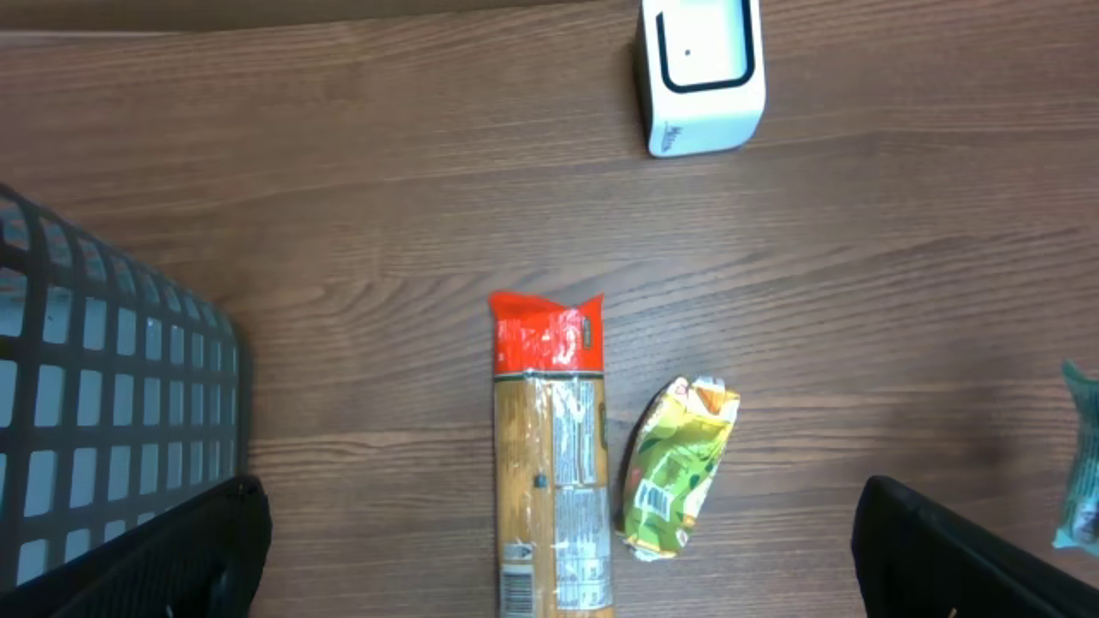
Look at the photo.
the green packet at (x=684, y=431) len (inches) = 5.4
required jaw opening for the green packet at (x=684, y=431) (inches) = 2.3
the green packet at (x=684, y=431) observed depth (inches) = 15.9
